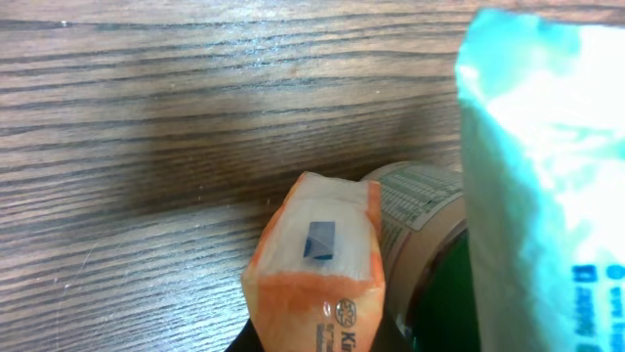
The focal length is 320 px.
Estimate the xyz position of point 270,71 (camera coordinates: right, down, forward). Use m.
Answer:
(-0.015, -0.038, 0.115)

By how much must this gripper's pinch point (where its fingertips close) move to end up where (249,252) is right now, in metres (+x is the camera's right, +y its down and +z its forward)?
(-0.025, -0.003, 0.033)

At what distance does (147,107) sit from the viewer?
106mm

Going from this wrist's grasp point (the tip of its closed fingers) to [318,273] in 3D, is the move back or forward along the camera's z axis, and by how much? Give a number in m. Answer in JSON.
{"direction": "back", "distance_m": 0.027}

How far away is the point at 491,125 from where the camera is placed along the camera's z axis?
0.225 feet

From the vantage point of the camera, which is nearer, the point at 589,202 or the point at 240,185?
the point at 589,202

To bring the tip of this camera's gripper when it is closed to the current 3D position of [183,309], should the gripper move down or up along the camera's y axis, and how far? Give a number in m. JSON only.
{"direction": "down", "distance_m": 0.019}

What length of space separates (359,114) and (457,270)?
68mm

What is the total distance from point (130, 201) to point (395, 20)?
12.1 cm

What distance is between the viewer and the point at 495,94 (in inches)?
2.70

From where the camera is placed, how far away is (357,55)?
124 mm

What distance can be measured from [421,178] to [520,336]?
0.062 meters

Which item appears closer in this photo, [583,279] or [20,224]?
[583,279]

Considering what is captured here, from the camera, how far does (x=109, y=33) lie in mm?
98

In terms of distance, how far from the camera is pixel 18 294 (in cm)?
10.6

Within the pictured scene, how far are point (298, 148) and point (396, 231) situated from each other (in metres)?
0.048

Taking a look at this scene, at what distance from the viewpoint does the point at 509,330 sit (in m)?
0.069

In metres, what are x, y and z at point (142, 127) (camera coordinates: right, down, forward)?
(-0.058, -0.017, 0.106)

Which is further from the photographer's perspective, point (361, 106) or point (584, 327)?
point (361, 106)

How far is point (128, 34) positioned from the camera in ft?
0.327

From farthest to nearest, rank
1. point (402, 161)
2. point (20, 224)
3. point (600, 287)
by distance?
point (402, 161) > point (20, 224) > point (600, 287)

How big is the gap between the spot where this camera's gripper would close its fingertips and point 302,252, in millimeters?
26

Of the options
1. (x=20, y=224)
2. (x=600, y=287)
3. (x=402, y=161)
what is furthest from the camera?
(x=402, y=161)

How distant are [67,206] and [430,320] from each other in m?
0.121

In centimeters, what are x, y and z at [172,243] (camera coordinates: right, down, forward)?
(-5.3, 2.5, 11.8)

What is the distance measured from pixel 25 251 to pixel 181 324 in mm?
58

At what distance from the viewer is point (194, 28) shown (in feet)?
0.344
